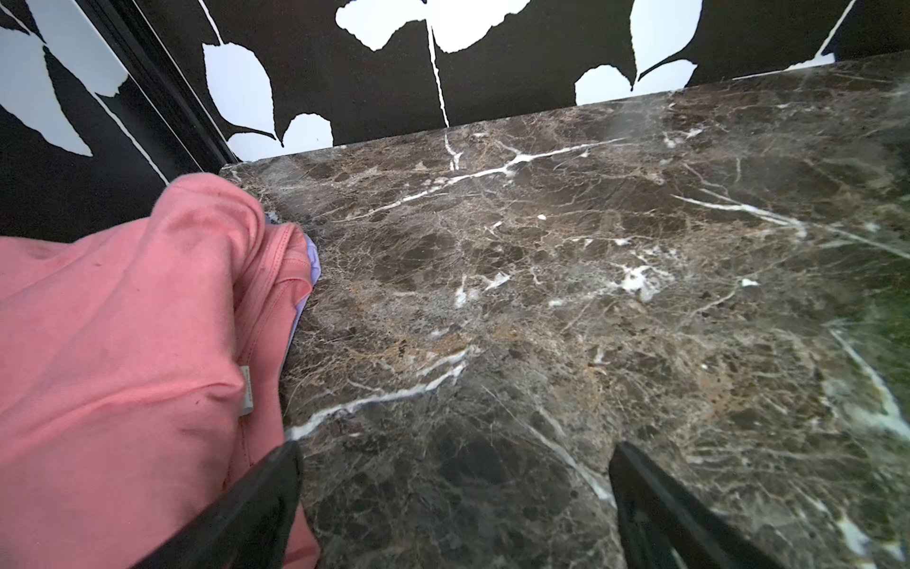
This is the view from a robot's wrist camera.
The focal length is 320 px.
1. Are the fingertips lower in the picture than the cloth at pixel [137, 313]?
yes
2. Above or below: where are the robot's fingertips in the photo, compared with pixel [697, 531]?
above
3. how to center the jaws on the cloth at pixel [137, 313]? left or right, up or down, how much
left 14.6 cm, up 0.5 cm
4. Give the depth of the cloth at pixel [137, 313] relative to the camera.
approx. 15.0 cm
